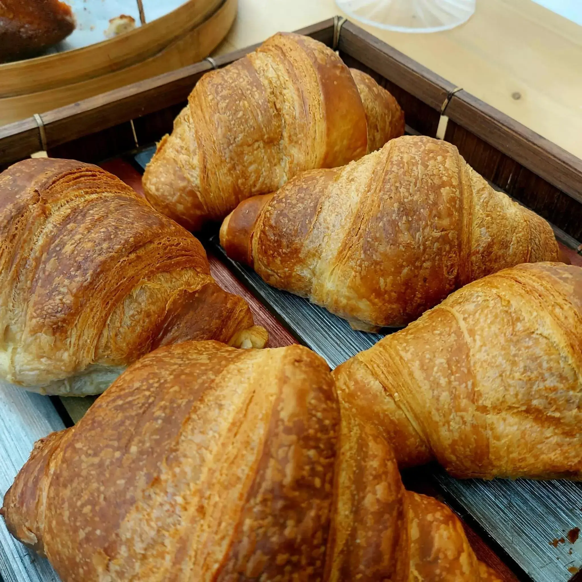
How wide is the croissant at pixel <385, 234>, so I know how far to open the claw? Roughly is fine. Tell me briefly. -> The croissant at pixel <385, 234> measures 78 mm across.
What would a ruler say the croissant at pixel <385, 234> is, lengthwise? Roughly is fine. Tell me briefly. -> The actual length of the croissant at pixel <385, 234> is close to 145 mm.
